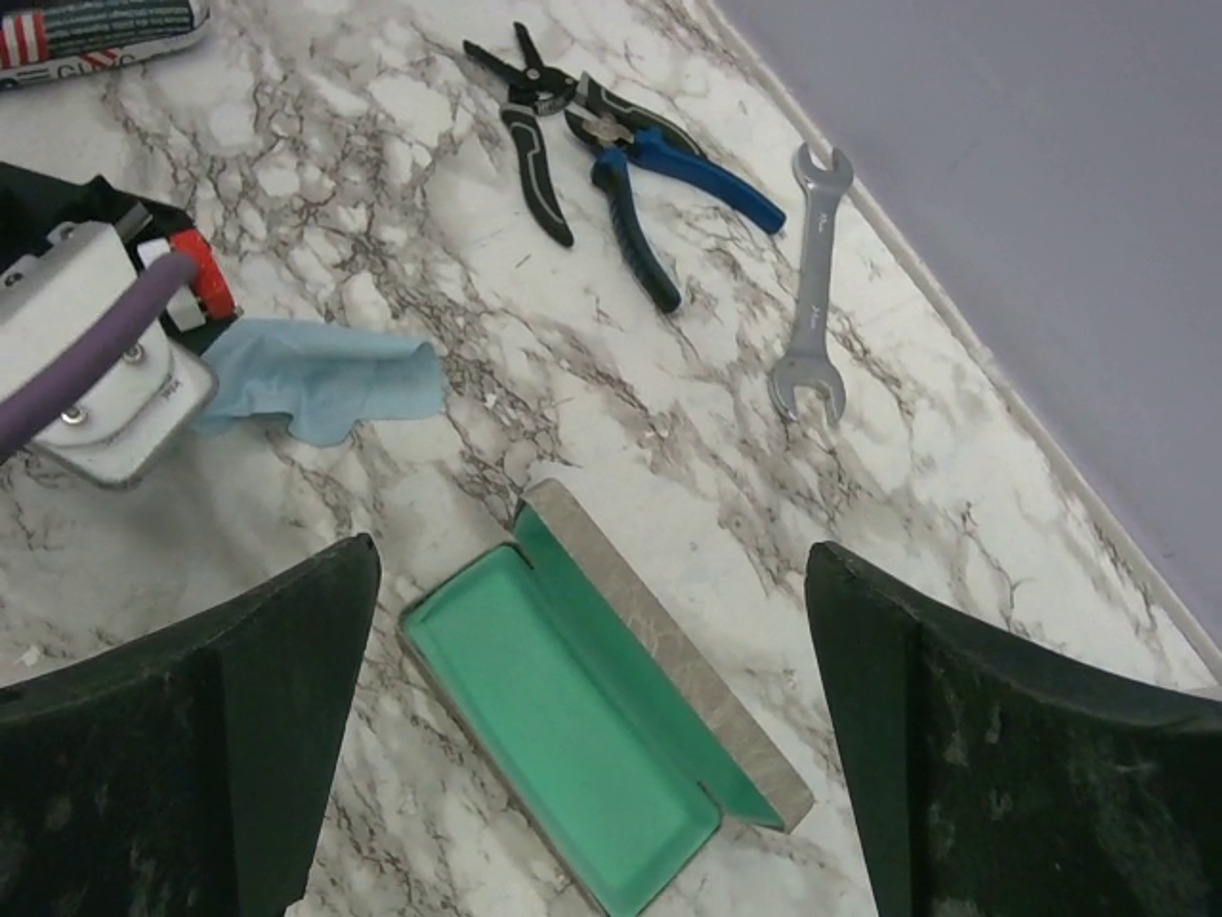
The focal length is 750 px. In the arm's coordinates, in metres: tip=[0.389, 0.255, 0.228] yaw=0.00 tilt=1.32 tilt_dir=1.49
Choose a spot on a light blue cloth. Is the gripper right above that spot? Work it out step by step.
Light blue cloth: at (333, 377)
Going straight down, the gripper lands at: (477, 702)
Gap right in the image ≈ -0.082 m
Gap up in the image ≈ 0.149 m
Image right, in the arm's axes = (cos(yaw), sin(yaw)) = (cos(0.00), sin(0.00)) = (1.000, 0.000)
Image up, in the arm's axes = (-sin(yaw), cos(yaw)) = (0.000, 1.000)
Move = gap right · image right + gap up · image up = -0.082 · (1.000, 0.000) + 0.149 · (0.000, 1.000) = (-0.082, 0.149) m
Target = tip + move = (0.389, 0.255) + (-0.082, 0.149) = (0.307, 0.404) m
Length of the move = √((-0.082)² + 0.149²) = 0.170 m
Lined up (within 0.02 m)? 0.170 ≥ 0.02, so no
